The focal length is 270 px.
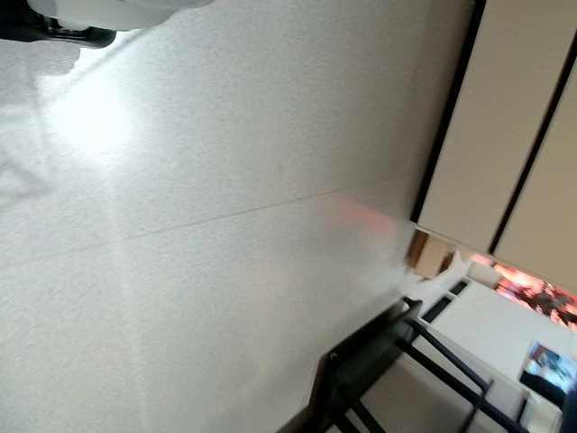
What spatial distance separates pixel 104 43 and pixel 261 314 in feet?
2.109

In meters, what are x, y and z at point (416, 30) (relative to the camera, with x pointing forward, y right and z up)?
(0.746, 0.424, 0.532)

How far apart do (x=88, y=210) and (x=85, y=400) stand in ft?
1.199

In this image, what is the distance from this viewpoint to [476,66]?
0.875m

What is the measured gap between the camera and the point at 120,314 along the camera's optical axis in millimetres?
491

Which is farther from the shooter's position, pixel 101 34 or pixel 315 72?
pixel 315 72

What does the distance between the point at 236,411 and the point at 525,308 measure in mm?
1926

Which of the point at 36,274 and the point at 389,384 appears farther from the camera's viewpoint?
the point at 389,384

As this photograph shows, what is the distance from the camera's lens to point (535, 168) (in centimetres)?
81.2

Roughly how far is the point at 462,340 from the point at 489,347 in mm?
128

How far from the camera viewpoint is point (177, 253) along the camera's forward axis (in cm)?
52.2

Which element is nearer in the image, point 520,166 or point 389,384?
point 520,166

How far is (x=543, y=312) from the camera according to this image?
162.2 centimetres

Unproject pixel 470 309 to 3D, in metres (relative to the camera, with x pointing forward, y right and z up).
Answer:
(1.665, 1.278, -0.558)

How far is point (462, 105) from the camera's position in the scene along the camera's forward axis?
0.921 meters

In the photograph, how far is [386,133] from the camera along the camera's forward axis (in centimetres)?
81.1

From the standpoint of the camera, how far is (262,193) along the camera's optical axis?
602 mm

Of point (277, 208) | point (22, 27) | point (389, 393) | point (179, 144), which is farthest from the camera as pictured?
point (389, 393)

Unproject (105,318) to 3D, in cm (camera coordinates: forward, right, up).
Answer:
(47.6, -28.1, -17.4)

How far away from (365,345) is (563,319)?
146.4 centimetres

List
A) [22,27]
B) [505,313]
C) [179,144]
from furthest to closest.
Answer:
[505,313], [179,144], [22,27]

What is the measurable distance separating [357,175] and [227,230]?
44.1 cm

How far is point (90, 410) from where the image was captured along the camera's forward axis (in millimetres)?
509
